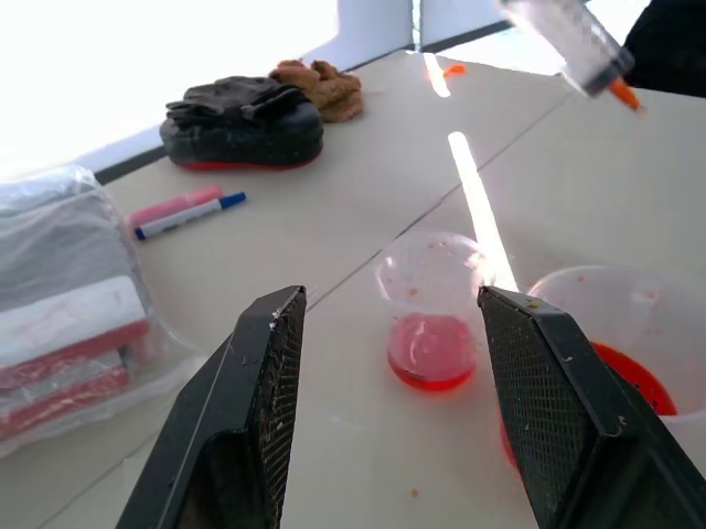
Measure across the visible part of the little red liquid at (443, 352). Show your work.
Real size ≈ 6.0 cm
Edge pixels: (387, 352), (474, 352)
Size in the image = 474 - 387 = 87 px
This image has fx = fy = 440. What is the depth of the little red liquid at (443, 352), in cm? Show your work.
Distance from the camera = focal length · real size / size in the image = 440 · 6.0 / 87 = 30.3 cm
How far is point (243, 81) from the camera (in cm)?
62.2
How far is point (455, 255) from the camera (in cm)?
29.4
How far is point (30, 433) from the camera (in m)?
0.300
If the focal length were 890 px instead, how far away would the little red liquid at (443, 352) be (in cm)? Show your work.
Distance from the camera = focal length · real size / size in the image = 890 · 6.0 / 87 = 61.4 cm
